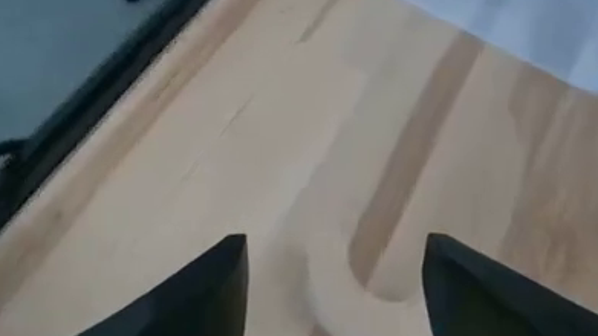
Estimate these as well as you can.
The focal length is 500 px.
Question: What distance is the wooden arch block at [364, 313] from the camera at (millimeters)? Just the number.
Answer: 200

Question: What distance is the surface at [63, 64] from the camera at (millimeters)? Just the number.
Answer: 1014

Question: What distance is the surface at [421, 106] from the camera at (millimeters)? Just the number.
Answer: 255

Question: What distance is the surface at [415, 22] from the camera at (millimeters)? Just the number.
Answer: 285

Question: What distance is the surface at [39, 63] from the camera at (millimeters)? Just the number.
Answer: 1010

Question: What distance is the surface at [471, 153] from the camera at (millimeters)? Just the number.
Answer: 243

